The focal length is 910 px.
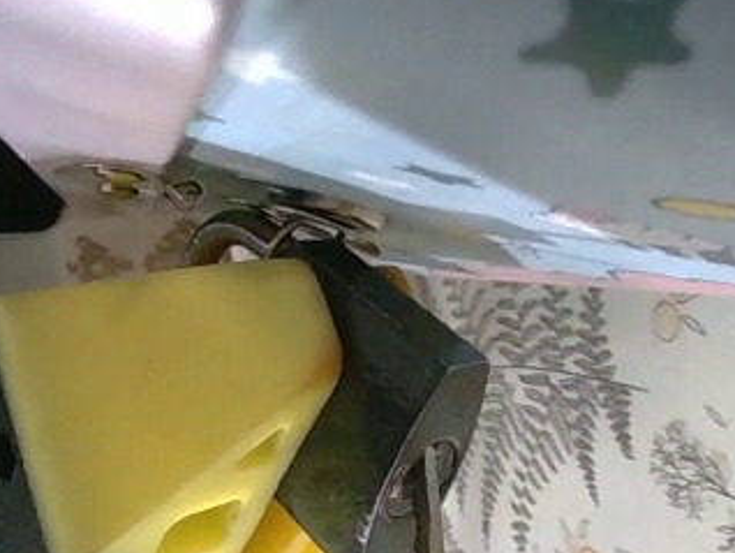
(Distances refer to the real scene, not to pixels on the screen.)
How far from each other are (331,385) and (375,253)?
0.68 inches

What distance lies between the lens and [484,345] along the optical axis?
0.823ft

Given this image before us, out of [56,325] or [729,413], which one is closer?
[56,325]

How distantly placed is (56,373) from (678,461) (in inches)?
4.63

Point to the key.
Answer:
(433,544)

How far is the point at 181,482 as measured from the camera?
96 mm

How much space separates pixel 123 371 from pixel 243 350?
0.01 metres

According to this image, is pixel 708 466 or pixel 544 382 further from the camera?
pixel 544 382

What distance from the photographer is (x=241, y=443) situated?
97 millimetres

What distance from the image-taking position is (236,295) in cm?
10.2

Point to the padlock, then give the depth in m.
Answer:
(394,406), 0.097 m

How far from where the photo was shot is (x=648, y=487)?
178mm

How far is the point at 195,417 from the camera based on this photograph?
3.86 inches

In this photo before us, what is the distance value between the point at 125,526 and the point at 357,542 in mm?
25

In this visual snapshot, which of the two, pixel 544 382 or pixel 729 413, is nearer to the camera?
pixel 729 413

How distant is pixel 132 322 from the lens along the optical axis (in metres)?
0.10

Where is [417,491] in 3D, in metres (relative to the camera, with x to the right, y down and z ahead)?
(0.006, 0.025, 0.103)

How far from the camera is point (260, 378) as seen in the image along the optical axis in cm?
9.9

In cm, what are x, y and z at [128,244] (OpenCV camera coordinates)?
(-18.2, -2.4, 71.2)
